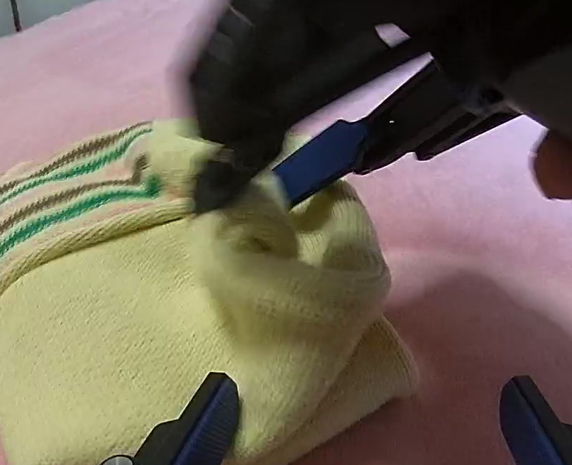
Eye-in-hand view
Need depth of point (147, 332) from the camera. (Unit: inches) 5.6 inches
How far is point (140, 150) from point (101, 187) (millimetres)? 29 millimetres
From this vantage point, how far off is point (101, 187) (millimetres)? 209 millimetres
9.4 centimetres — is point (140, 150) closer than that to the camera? No
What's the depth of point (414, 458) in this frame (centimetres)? 13.7 centimetres
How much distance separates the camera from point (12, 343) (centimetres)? 13.7 centimetres
